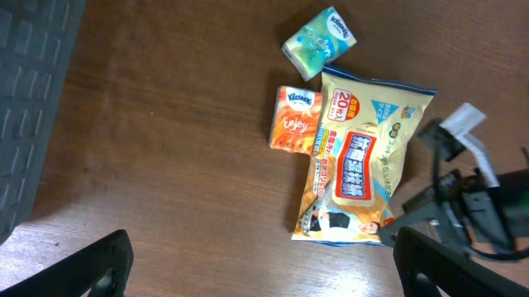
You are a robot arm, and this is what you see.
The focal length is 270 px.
left or right of the jaws: the orange pack located at (x=298, y=102) Answer: Right.
I'd like the distance from the camera to the bag located at (x=374, y=108). Answer: 0.319 m.
how far ahead of the gripper tips is the orange pack located at (x=298, y=102) along its axis Answer: 0.229 m.
If you want to line up with the bag located at (x=374, y=108), is it a left or a right move? Answer: Right.
